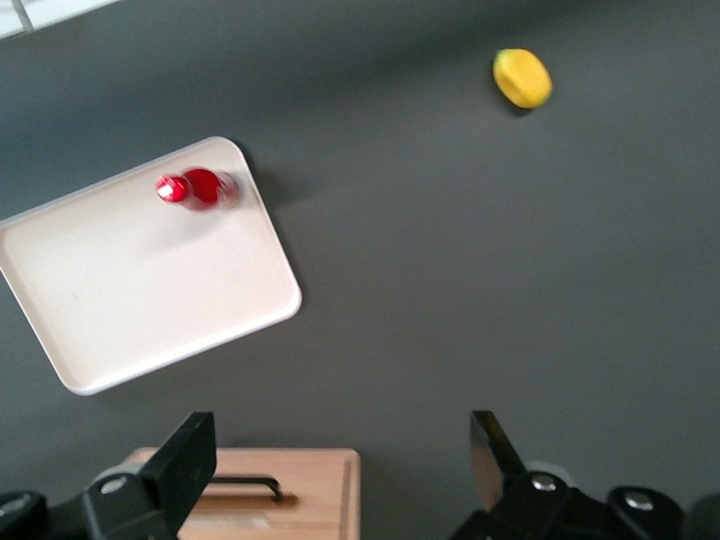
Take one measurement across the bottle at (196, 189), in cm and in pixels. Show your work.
Real size: about 4.5 cm
Endpoints: (196, 168), (196, 209)
Apparent size = 209 - 168 = 41 px
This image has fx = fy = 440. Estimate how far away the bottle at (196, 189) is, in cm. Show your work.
Distance from the camera = focal length * real size / apparent size = 440 * 4.5 / 41 = 48.3 cm
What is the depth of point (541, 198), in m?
0.61
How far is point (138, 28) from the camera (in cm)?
56.0
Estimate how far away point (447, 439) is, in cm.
66.7
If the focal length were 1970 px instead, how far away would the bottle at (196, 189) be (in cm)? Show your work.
Distance from the camera = focal length * real size / apparent size = 1970 * 4.5 / 41 = 216.2 cm
